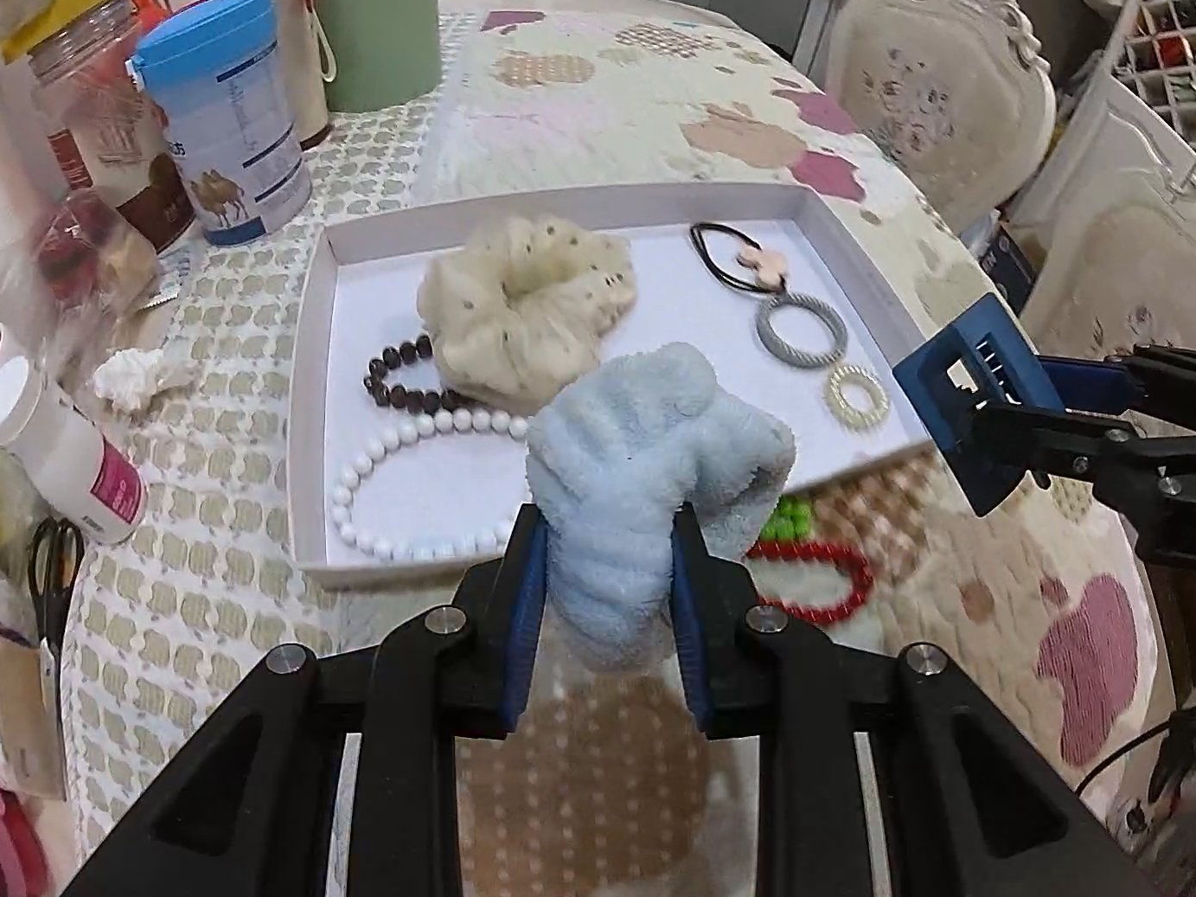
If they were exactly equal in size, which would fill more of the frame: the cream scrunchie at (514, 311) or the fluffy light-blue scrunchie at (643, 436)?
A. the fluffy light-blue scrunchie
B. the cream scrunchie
A. the fluffy light-blue scrunchie
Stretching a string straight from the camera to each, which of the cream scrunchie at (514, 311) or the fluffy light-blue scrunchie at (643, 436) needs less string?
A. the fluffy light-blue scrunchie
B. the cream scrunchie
A. the fluffy light-blue scrunchie
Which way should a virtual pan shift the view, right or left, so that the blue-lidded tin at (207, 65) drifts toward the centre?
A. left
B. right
A. left
